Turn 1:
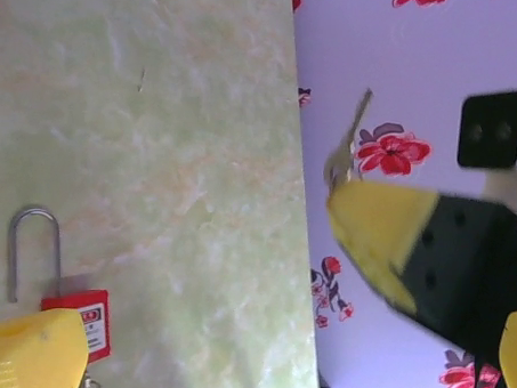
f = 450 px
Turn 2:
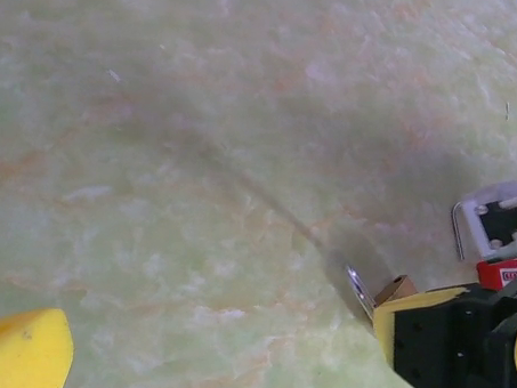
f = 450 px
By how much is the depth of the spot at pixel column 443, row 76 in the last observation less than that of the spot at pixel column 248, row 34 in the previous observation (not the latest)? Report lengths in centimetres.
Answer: 12.2 centimetres
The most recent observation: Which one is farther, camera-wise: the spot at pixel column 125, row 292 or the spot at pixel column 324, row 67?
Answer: The spot at pixel column 324, row 67
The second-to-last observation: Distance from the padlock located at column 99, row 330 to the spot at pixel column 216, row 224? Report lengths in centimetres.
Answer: 19.2 centimetres
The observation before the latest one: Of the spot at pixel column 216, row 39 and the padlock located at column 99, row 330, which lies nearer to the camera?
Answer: The padlock located at column 99, row 330
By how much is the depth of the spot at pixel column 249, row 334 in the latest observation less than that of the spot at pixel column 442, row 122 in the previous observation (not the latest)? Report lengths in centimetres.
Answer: 35.2 centimetres
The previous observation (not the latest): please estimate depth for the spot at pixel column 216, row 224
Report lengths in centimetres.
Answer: 48.8 centimetres
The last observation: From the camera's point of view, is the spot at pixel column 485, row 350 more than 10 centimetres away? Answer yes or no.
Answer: Yes
